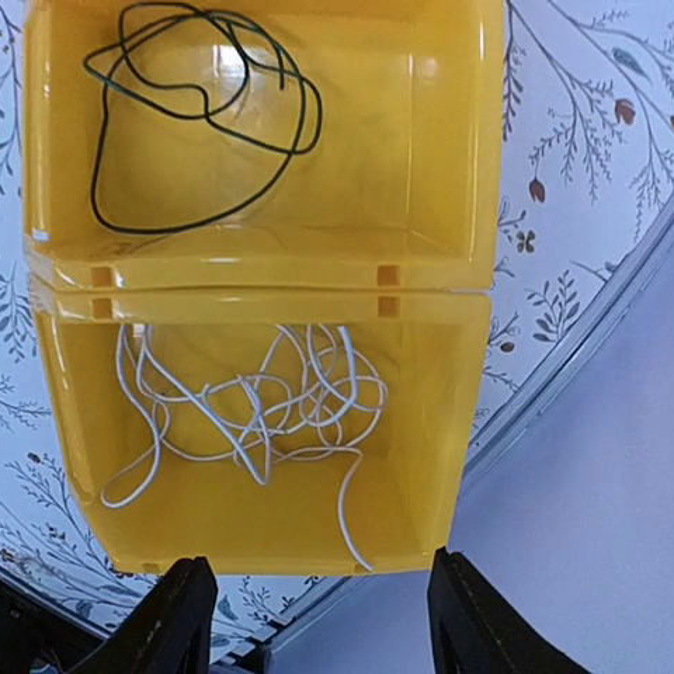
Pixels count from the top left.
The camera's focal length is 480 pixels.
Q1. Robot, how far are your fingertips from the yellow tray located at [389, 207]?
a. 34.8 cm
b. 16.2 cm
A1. b

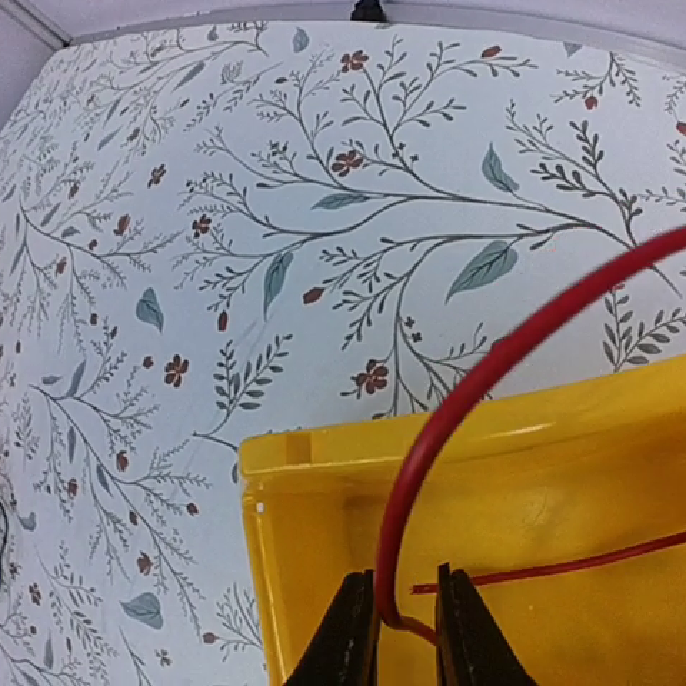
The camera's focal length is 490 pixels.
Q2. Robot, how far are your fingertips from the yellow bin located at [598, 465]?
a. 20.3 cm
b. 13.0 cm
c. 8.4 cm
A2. c

